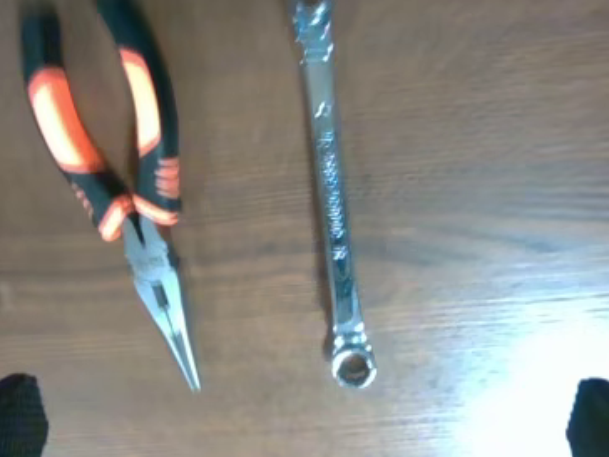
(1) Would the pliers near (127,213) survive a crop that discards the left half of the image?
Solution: no
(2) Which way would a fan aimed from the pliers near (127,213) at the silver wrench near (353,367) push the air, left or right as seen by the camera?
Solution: right
